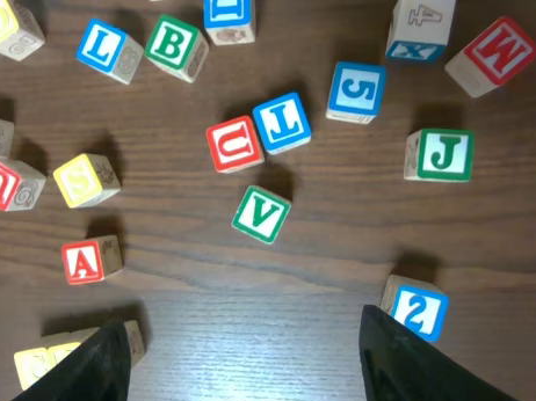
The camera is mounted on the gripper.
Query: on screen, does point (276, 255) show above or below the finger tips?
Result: Point (276, 255) appears above the finger tips in the frame.
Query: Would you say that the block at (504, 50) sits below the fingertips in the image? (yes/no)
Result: No.
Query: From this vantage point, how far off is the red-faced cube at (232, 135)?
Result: Approximately 244 millimeters.
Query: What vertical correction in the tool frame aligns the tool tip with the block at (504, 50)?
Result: You need 64 millimeters up.
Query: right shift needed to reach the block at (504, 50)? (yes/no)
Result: yes
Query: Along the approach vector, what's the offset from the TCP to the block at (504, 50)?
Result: Roughly 160 millimeters ahead of the tips.
